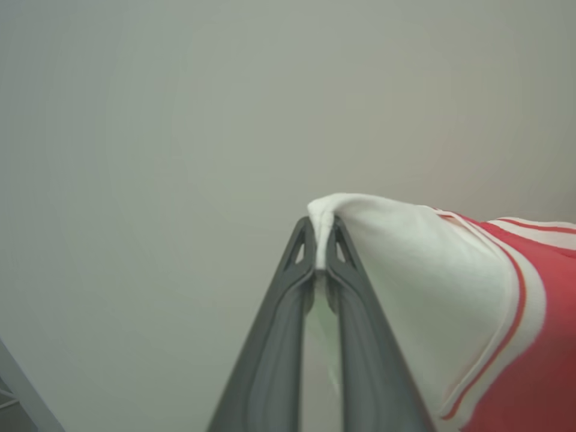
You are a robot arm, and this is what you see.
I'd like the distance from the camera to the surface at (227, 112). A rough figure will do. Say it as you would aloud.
three hundred seventeen millimetres
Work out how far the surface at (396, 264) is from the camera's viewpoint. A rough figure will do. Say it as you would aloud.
one hundred fourteen millimetres
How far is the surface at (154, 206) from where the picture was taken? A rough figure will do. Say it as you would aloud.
three hundred thirty-three millimetres
